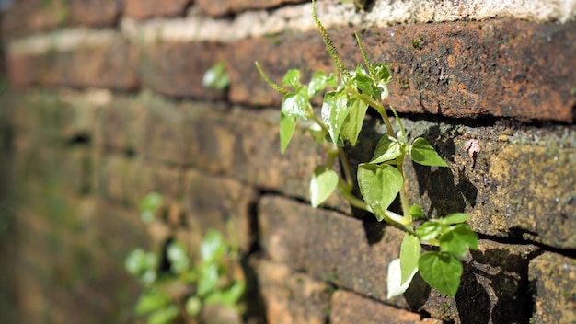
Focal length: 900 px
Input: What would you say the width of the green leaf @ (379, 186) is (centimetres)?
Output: The green leaf @ (379, 186): about 2.4cm.
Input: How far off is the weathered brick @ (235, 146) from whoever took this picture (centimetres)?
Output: It's roughly 67.2cm from the lens.
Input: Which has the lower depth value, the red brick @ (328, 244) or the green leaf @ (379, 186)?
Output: Looks like the green leaf.
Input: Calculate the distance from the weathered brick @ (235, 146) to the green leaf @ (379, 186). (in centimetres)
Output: They're about 19.9cm apart.
